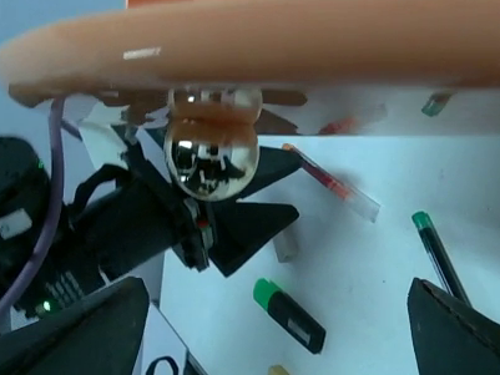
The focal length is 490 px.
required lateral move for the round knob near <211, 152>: Left.
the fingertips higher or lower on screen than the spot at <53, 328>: Higher.
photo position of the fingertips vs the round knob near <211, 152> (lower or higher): Lower.
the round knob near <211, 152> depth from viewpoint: 11.6 centimetres.
